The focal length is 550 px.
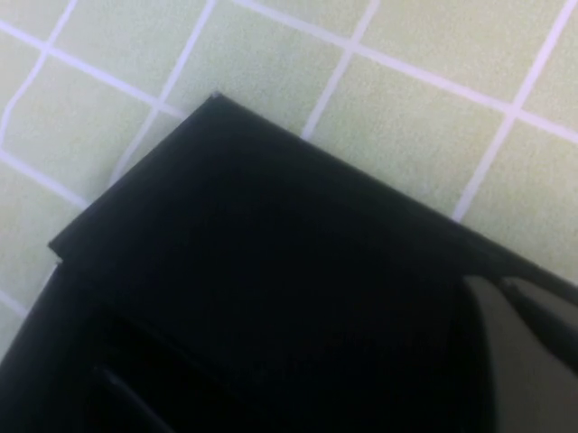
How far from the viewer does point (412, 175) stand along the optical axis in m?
0.160

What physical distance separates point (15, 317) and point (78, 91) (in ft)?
0.273

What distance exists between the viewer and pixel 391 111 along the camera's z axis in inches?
6.47

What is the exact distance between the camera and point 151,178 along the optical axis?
6.96 inches

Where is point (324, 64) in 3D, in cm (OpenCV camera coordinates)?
(1.2, -5.1, 17.2)

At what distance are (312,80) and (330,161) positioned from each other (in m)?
0.027

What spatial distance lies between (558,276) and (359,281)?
0.052 metres

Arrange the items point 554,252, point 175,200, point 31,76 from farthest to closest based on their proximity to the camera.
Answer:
point 31,76 → point 175,200 → point 554,252

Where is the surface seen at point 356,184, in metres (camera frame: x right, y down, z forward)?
(0.021, -0.013, 0.165)

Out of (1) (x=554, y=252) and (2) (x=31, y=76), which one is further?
(2) (x=31, y=76)

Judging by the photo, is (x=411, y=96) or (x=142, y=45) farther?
(x=142, y=45)

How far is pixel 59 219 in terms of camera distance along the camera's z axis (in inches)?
7.65

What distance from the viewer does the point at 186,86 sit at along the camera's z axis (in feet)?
0.609

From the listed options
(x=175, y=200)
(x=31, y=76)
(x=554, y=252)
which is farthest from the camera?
(x=31, y=76)

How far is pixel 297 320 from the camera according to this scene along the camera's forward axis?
0.156m

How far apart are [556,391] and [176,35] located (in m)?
0.162

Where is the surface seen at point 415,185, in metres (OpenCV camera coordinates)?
(0.037, -0.012, 0.160)

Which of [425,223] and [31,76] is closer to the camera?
[425,223]

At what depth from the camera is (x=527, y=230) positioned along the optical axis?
0.490 feet

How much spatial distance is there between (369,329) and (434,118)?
0.064 metres

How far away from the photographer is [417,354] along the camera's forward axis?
0.487 ft

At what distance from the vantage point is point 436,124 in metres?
0.160
